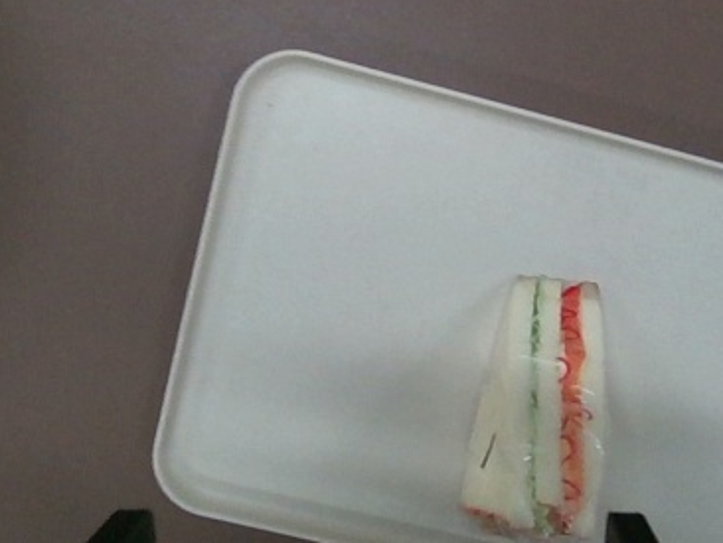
camera-to-tray at <360, 267> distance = 43.1 cm
camera-to-sandwich at <544, 415> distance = 36.4 cm
camera-to-point at <76, 330> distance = 44.8 cm
